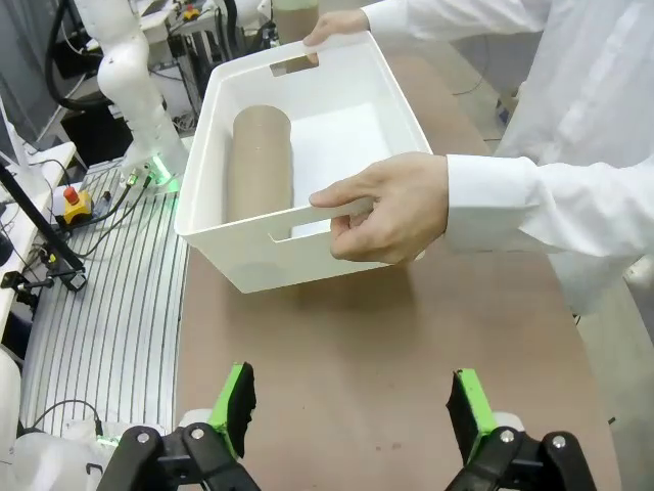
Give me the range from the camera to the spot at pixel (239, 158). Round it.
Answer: 45 cm.
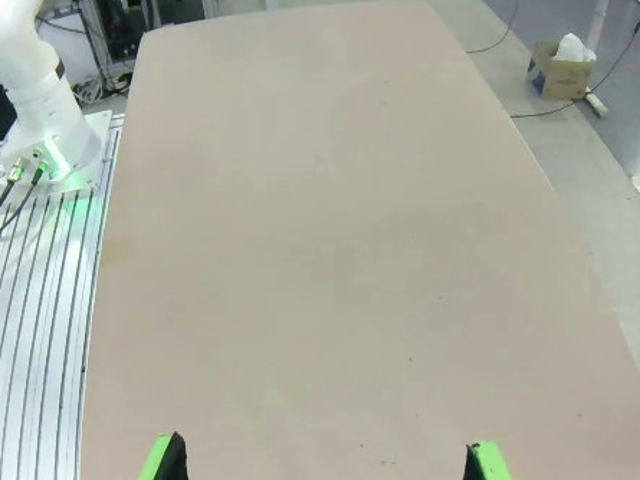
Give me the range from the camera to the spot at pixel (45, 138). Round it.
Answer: 84 cm.
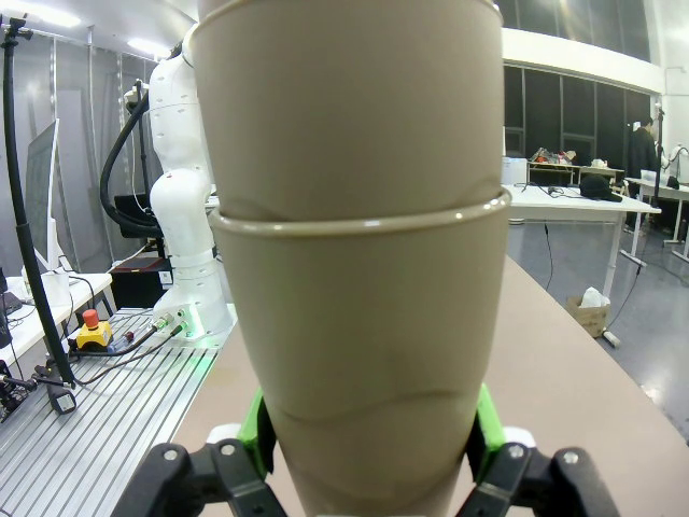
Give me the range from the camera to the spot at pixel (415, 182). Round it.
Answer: 6 cm.
